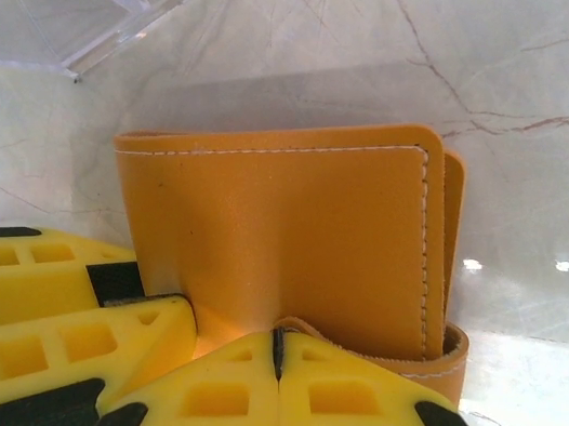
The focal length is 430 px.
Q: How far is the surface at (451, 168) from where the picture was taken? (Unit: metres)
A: 0.083 metres.
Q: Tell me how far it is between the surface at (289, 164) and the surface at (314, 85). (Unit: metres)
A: 0.019 metres.
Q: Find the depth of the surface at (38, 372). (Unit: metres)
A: 0.074 metres.
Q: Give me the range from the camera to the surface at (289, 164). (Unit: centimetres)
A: 8.1 centimetres.
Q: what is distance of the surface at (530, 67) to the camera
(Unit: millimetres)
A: 75 millimetres.
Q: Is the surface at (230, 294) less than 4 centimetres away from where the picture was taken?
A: No.
